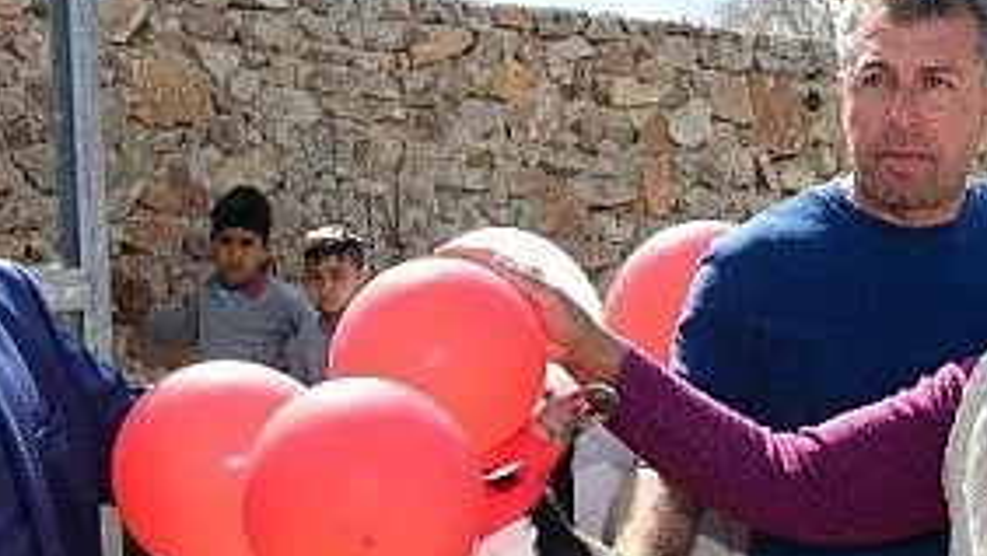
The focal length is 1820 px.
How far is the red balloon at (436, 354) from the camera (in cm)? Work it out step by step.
Edge pixels: (350, 302), (537, 409)
Actual span ≈ 24.9 cm
Span in pixels = √((537 - 350)² + (409 - 302)²) = 215 px
Distance from the camera = focal length × actual span / span in pixels = 1820 × 24.9 / 215 = 210.8 cm
